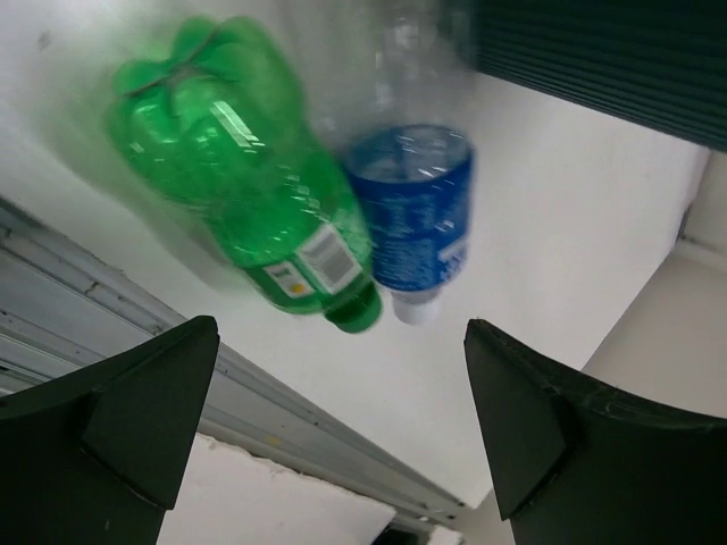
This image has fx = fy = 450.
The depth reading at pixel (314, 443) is 343 mm.
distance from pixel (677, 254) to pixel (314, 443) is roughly 959 mm
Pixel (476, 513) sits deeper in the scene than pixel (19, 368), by 655 mm.
